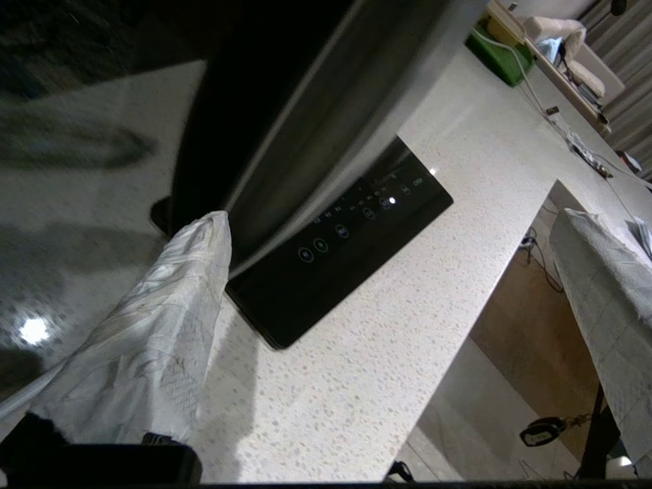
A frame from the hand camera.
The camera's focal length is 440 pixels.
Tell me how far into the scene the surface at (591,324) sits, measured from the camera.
Approximately 9.8 centimeters
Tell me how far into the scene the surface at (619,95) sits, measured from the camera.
Approximately 293.2 centimeters
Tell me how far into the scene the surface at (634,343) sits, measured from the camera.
Approximately 8.1 centimeters
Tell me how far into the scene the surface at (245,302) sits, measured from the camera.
Approximately 25.9 centimeters
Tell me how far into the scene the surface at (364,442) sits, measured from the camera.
Approximately 25.5 centimeters
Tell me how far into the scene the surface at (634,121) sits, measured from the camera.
Approximately 294.0 centimeters
